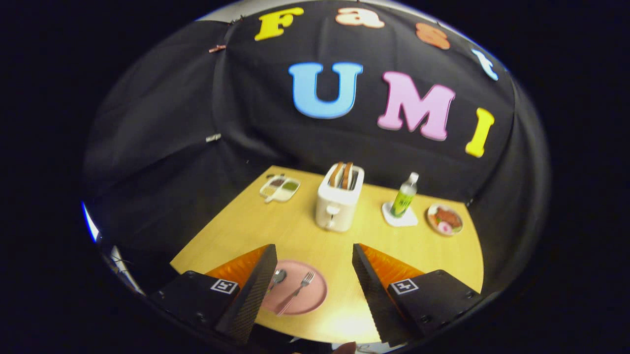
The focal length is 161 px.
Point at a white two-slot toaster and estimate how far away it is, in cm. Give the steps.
Location: (339, 202)
Endpoints: (317, 191), (358, 202)
Size in pixels = sqrt((358 - 317)^2 + (202 - 191)^2) = 42 px
Physical size ≈ 12.3 cm
Distance from the camera = focal length * physical size / size in pixels = 161 * 12.3 / 42 = 47.2 cm
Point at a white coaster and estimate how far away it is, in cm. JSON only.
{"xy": [402, 221], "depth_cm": 55.6}
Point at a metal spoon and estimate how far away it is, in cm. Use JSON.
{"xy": [277, 278], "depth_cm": 35.2}
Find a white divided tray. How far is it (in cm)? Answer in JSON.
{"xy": [280, 189], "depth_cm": 73.6}
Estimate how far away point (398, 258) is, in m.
0.412
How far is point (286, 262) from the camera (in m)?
0.397
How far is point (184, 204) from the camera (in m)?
0.701
